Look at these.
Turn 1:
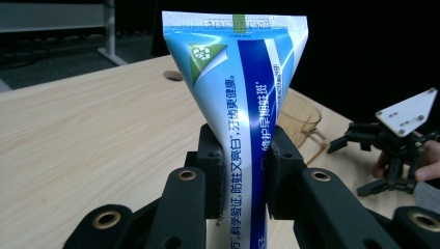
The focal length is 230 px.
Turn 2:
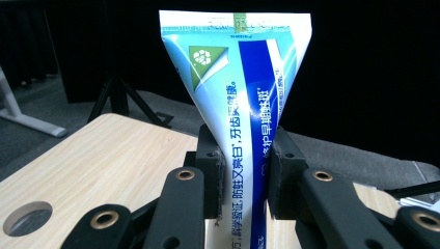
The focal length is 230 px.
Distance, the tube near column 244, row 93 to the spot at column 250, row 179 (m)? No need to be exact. 0.03
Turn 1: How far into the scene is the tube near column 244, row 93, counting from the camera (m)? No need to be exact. 0.08
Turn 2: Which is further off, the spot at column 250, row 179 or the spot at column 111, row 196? spot at column 111, row 196
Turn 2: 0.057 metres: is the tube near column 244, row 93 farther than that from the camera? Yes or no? Yes.
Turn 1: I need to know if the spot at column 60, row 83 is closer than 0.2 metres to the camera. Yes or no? No.
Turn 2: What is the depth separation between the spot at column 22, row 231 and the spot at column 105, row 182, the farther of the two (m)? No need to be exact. 0.07
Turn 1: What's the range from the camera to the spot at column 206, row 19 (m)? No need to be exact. 0.09
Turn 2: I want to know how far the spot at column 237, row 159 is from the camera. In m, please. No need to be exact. 0.08
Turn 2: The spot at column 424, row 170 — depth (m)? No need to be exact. 1.52
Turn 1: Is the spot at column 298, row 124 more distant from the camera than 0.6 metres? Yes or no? No.
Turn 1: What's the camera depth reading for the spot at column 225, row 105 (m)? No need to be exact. 0.08
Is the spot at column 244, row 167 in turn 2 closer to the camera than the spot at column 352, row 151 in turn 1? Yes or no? Yes.
